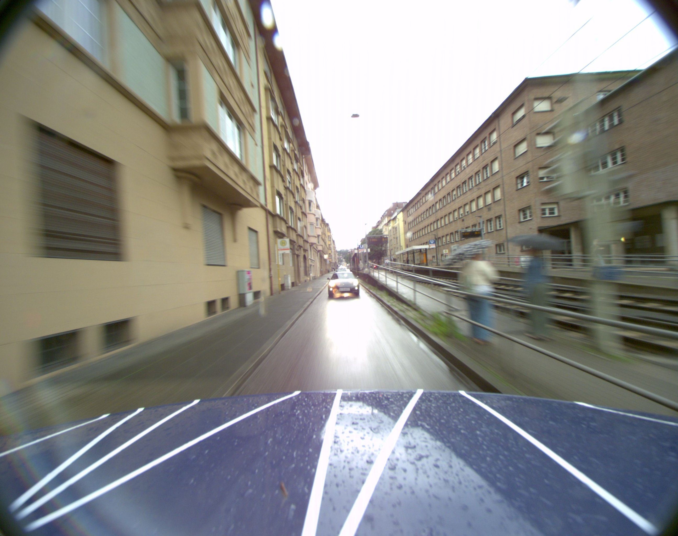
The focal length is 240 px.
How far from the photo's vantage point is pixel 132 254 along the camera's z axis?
495cm

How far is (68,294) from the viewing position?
3.74 meters

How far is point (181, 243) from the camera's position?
21.2 ft

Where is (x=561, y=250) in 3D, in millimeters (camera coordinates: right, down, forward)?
(3697, -344, 3978)

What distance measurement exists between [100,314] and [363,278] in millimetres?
21494

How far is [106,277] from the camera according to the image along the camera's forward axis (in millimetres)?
4346

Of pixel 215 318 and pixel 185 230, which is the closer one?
pixel 185 230

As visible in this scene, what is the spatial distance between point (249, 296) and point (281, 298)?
3.32m

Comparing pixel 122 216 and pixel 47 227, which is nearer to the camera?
pixel 47 227

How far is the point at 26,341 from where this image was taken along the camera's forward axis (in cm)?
321

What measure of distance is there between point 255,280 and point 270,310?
2909 millimetres

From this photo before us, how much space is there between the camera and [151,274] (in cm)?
539

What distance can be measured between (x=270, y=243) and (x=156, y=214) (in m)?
9.04

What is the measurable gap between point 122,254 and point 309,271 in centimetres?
2614

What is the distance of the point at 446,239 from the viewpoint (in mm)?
42131

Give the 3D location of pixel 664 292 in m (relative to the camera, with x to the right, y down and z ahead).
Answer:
(10.56, 0.73, 7.77)

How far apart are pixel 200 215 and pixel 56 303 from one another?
4.62 metres

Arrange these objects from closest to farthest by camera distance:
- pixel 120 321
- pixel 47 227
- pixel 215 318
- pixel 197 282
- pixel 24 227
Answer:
pixel 24 227, pixel 47 227, pixel 120 321, pixel 197 282, pixel 215 318

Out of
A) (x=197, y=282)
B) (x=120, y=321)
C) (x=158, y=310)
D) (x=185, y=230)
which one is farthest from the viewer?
(x=197, y=282)

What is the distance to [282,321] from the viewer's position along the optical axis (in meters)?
7.39

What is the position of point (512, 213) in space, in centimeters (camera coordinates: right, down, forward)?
(1858, -609, 2565)

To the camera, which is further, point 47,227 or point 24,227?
point 47,227

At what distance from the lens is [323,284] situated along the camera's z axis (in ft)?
73.1
